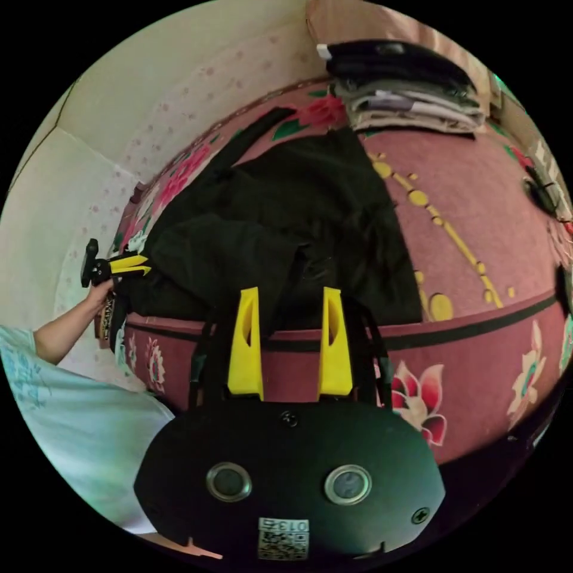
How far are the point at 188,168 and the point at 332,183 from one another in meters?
1.230

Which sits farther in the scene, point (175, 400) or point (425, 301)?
point (175, 400)

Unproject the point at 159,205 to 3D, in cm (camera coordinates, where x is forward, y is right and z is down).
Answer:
(92.2, -93.3, -63.4)

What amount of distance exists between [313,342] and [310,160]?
412 millimetres

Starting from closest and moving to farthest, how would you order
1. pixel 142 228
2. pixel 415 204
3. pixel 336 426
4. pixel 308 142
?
1. pixel 336 426
2. pixel 415 204
3. pixel 308 142
4. pixel 142 228

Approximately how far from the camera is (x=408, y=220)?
23.9 cm

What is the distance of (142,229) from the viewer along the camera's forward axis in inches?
38.76

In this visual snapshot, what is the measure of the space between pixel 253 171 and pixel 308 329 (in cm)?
47.9

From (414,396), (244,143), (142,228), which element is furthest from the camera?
(142,228)

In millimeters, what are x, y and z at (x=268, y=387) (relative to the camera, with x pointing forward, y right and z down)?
(274, -34, 172)

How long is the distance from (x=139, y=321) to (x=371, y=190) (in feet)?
3.079

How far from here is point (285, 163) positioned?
0.376 meters

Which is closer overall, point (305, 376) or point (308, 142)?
point (305, 376)

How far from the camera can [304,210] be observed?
1.053ft

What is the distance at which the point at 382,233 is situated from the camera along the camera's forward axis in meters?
0.249

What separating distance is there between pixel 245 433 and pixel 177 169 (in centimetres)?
185.4

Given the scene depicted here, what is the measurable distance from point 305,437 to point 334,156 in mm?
490

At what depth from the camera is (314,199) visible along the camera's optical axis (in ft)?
1.026

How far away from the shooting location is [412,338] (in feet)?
0.639

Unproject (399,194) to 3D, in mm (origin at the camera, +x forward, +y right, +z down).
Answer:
(256, 225, -195)

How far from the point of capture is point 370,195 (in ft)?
0.883

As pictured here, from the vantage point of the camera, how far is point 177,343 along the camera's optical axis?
16.10 inches

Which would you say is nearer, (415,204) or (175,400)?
(415,204)
